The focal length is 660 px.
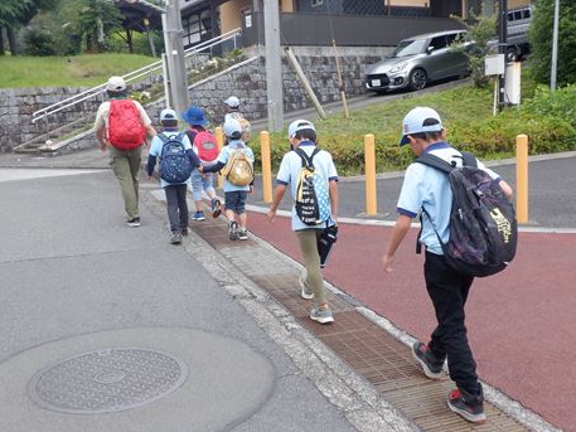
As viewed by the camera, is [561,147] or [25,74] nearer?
[561,147]

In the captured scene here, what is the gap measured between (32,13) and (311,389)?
25.8 m

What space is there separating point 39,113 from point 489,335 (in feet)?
63.7

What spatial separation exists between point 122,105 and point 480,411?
6.13 metres

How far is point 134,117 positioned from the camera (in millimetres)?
8339

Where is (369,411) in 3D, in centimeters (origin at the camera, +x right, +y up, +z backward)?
(47, -112, -380)

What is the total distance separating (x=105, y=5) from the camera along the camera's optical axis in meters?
28.9

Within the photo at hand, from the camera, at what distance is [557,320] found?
5.19m

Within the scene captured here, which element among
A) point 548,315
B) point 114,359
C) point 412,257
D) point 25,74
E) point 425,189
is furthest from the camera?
point 25,74

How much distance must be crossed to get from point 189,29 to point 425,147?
3294 centimetres

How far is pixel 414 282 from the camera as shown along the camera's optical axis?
6255 mm

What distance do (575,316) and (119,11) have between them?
2848cm

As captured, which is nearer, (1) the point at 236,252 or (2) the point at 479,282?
(2) the point at 479,282

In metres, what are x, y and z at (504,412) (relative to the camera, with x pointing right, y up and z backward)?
(1.24, -1.13, -3.82)

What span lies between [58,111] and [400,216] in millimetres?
19608

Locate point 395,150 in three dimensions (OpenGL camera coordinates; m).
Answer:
(1.98, 1.21, -12.28)

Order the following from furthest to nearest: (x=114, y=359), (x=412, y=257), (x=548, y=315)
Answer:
(x=412, y=257) → (x=548, y=315) → (x=114, y=359)

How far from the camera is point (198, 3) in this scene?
31.3 metres

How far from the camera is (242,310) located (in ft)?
18.2

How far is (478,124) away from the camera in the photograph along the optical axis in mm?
13546

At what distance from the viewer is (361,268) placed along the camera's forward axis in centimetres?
677

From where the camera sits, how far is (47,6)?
2609 centimetres

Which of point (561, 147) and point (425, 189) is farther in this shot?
point (561, 147)
